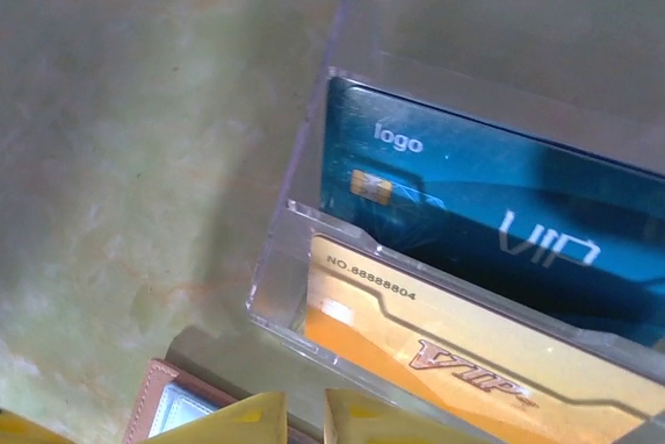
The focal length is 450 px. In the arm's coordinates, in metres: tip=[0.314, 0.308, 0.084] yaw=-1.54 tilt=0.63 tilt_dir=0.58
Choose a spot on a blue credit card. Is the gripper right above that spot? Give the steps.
Blue credit card: pixel (550, 226)
Spot straight below the gripper: (364, 364)
Offset right in the picture ≈ 0.051 m
Offset up in the picture ≈ 0.038 m
Picture right, in the arm's axes = (cos(yaw), sin(yaw)) = (cos(-1.54), sin(-1.54)) = (0.031, -1.000)
Picture up, in the arm's axes = (-sin(yaw), cos(yaw)) = (1.000, 0.031)
Move = offset right × picture right + offset up × picture up = 0.051 × (0.031, -1.000) + 0.038 × (1.000, 0.031) = (0.040, -0.050) m
Target = tip + move = (0.314, 0.308) + (0.040, -0.050) = (0.354, 0.258) m
Length of the move = √(0.040² + (-0.050)²) = 0.064 m
Lined up (within 0.02 m)? 0.064 ≥ 0.02, so no
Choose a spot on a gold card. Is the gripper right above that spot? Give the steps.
Gold card: pixel (550, 398)
Spot straight below the gripper: (364, 364)
Offset right in the picture ≈ 0.050 m
Offset up in the picture ≈ -0.004 m
Picture right, in the arm's axes = (cos(yaw), sin(yaw)) = (cos(-1.54), sin(-1.54)) = (0.031, -1.000)
Picture up, in the arm's axes = (-sin(yaw), cos(yaw)) = (1.000, 0.031)
Move = offset right × picture right + offset up × picture up = 0.050 × (0.031, -1.000) + (-0.004) × (1.000, 0.031) = (-0.002, -0.050) m
Target = tip + move = (0.314, 0.308) + (-0.002, -0.050) = (0.312, 0.258) m
Length of the move = √((-0.002)² + (-0.050)²) = 0.050 m
Lined up (within 0.02 m)? 0.050 ≥ 0.02, so no
